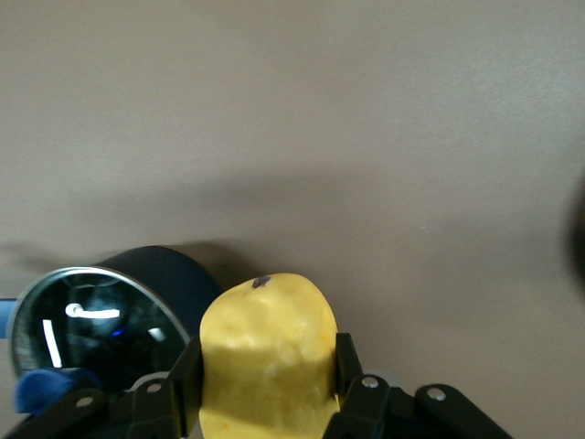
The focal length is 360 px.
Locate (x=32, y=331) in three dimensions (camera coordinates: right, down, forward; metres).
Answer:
(-0.215, 0.091, 0.287)

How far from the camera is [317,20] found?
28.1cm

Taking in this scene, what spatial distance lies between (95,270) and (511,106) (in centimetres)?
33.9

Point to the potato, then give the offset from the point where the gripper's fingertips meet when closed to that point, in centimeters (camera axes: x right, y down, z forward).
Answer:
(267, 358), offset (0.1, -1.2, -4.0)

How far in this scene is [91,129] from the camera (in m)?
0.337

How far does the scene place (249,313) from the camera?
129 mm

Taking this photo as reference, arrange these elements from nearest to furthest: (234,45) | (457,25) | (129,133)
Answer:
(457,25) < (234,45) < (129,133)

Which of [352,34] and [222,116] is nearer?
[352,34]

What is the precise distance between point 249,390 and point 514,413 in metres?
0.299

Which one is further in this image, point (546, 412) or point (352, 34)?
point (546, 412)

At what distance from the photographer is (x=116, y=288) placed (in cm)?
29.7

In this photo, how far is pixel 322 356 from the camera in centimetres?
12.9

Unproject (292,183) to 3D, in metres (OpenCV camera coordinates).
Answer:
(-0.002, -0.033, 0.309)

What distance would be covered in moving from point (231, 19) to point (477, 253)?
11.10 inches

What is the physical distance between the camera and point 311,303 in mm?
135

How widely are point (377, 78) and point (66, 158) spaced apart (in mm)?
305

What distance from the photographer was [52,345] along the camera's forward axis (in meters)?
0.296

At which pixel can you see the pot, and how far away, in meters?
(120, 315), 0.302 meters

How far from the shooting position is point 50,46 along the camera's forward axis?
1.079ft
